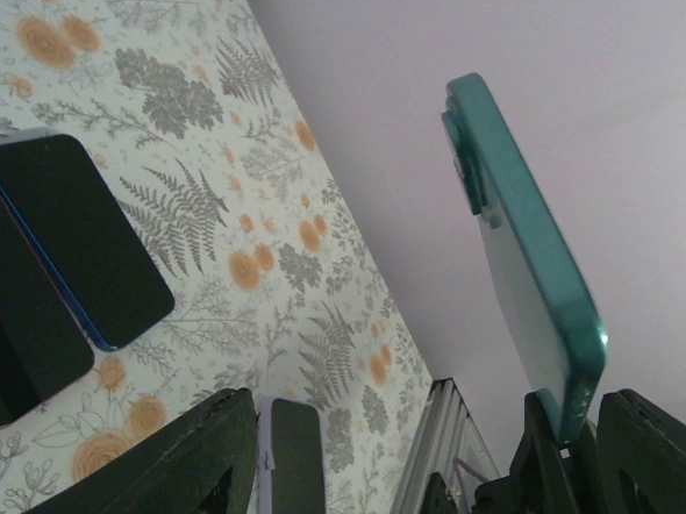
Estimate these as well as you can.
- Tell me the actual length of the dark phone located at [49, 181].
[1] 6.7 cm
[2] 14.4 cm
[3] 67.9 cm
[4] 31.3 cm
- [2] 14.4 cm
